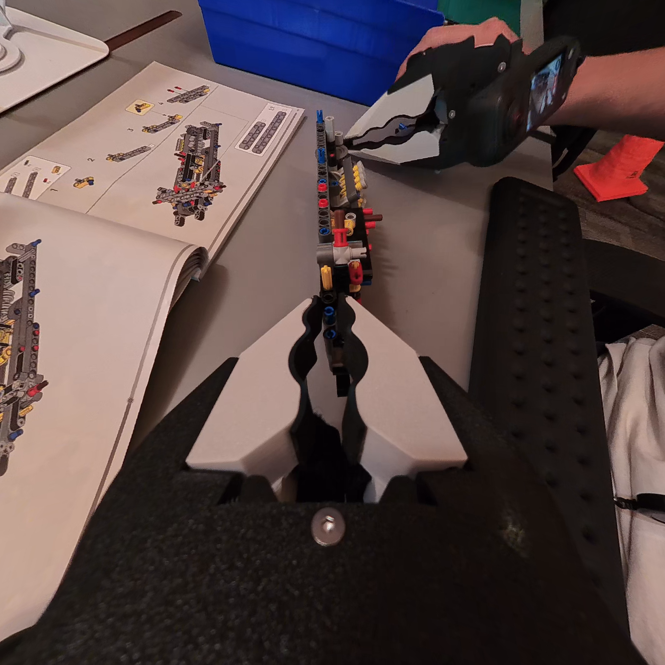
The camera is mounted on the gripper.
1. Which is nearer to us in this shot, the tabletop at pixel x=273, y=273 or the booklet at pixel x=201, y=154?
tabletop
2. which one is more distant point x=450, y=304 or point x=377, y=471
point x=450, y=304
3. What's the depth of point x=582, y=269 in this frame (millimetres)?
273
4. Now find how far the booklet at pixel x=201, y=154 is from the tabletop at pixel x=273, y=273. Measure in millimetres.
162
5. Of the two, point x=138, y=414 and point x=103, y=490, which one is farther back?
point x=138, y=414
